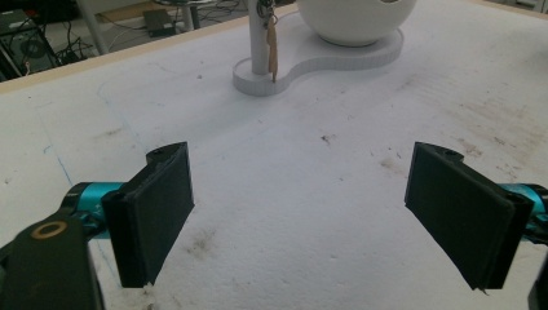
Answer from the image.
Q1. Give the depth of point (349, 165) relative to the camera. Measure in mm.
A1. 207mm

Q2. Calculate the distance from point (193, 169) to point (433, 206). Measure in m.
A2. 0.155m

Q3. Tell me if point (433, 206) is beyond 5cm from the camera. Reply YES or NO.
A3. YES

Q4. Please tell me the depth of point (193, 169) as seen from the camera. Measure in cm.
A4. 20.1cm

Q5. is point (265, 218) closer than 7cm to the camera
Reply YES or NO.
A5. NO

